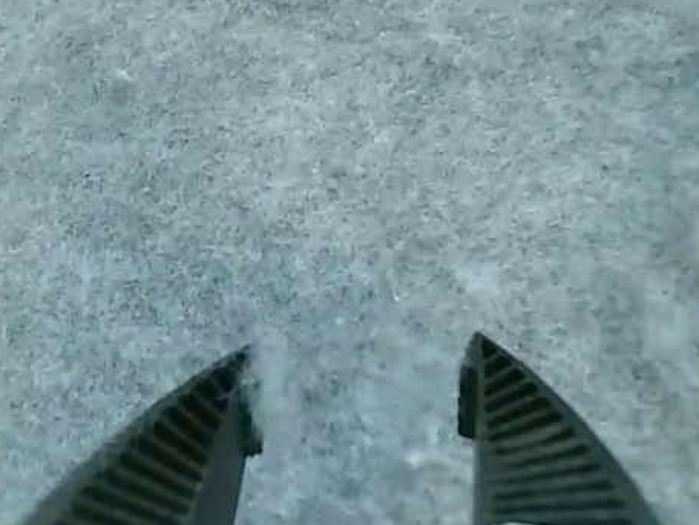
Q1. Is pixel <65, 66> or is pixel <682, 304> the farther one from the camera?
A1. pixel <65, 66>

Q2. Out of pixel <644, 386> and pixel <34, 384>, which one is the farther away?
A2. pixel <34, 384>

Q3. I need to know if pixel <218, 333> is closer than 9 cm to the camera. Answer yes or no.
A3. no

